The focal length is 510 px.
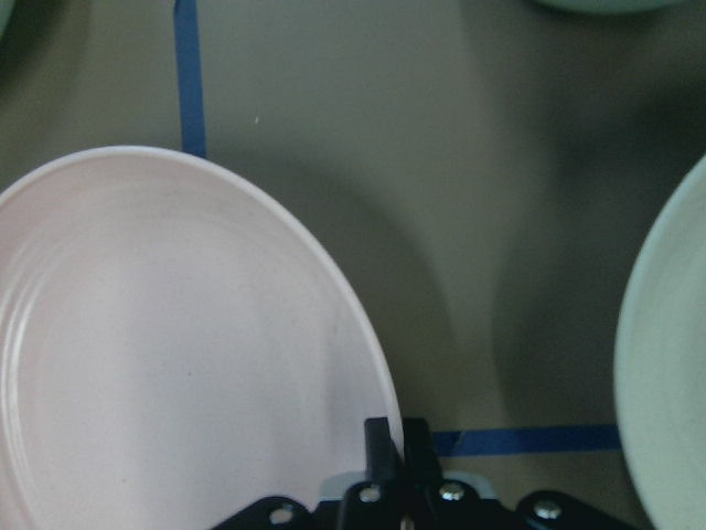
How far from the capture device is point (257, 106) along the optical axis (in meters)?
0.22

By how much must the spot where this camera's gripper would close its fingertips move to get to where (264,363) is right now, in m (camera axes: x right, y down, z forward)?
(-0.048, -0.020, 0.038)

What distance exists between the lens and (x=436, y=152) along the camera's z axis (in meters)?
0.21

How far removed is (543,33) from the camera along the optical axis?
0.677 ft

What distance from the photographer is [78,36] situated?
9.08 inches

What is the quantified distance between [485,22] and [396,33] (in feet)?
0.12

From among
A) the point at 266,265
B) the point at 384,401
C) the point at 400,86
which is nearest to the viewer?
the point at 384,401

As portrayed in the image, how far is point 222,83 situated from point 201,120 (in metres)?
0.02

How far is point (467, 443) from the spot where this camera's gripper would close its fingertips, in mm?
62

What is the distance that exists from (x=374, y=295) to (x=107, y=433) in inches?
4.98

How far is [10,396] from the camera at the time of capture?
217 mm

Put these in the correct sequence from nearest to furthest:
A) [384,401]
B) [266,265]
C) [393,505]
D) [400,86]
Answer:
[393,505] < [384,401] < [266,265] < [400,86]

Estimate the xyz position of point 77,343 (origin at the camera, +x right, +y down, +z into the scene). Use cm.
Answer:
(-11.9, 3.4, 21.6)

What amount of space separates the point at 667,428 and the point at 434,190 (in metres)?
0.13

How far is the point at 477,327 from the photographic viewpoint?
21.0cm

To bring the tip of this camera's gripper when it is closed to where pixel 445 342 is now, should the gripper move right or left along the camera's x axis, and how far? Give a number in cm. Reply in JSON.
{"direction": "right", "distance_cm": 2.4}

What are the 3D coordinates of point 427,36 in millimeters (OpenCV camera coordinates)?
(29, -95, 212)

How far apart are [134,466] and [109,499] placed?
0.02m

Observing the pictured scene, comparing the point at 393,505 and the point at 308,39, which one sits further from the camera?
the point at 308,39

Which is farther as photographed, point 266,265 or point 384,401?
point 266,265

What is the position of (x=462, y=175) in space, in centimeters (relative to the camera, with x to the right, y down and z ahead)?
(4.3, -3.7, 21.1)

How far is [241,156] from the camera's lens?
8.78 inches

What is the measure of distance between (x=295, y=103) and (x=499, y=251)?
10.7 centimetres

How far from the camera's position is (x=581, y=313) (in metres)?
0.20

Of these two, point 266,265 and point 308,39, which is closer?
point 266,265

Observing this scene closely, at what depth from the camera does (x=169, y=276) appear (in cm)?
20.4

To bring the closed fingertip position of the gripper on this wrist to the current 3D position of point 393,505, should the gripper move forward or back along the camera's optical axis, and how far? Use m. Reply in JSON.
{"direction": "back", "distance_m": 0.050}
